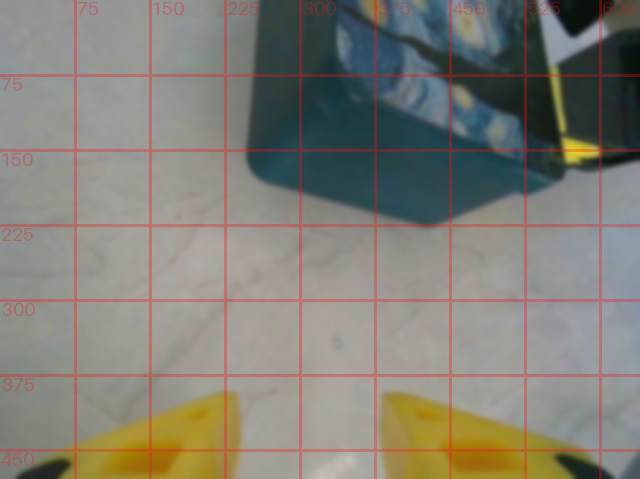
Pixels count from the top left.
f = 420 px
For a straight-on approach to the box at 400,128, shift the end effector 3.2 cm to the right and 4.9 cm up.
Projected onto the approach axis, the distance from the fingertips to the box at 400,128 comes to 8.3 cm.
